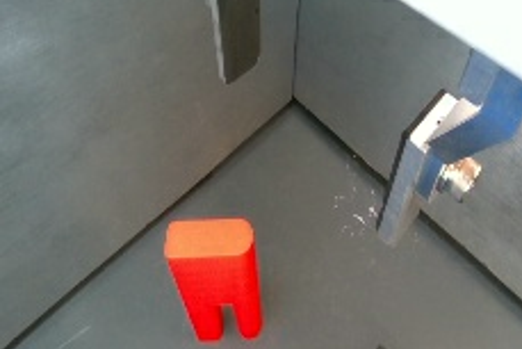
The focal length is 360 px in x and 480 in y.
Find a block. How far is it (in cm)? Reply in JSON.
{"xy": [210, 263], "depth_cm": 21.4}
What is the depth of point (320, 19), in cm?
38.7
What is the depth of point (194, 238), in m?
0.215
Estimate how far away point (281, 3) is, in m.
0.393
